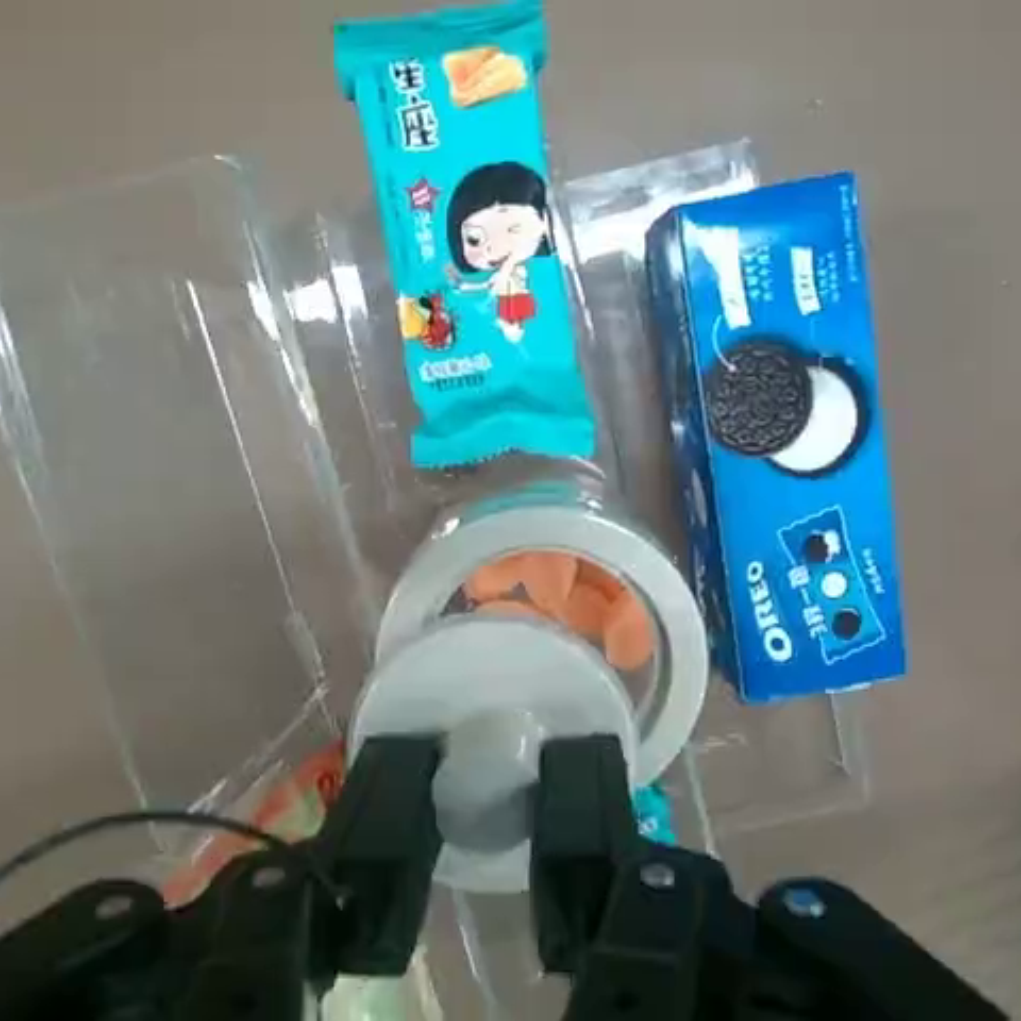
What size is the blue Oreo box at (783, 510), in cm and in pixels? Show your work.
Actual span: about 17.4 cm
Endpoints: (747, 191), (804, 694)
Span in the image = sqrt((804 - 747)^2 + (694 - 191)^2) = 506 px
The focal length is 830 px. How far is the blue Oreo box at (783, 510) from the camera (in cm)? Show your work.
Depth = focal length * actual span / span in the image = 830 * 17.4 / 506 = 28.5 cm
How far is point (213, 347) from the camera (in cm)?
34.5
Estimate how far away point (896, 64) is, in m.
0.34
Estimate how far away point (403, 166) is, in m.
0.22
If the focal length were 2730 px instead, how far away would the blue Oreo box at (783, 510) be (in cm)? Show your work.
Depth = focal length * actual span / span in the image = 2730 * 17.4 / 506 = 93.9 cm
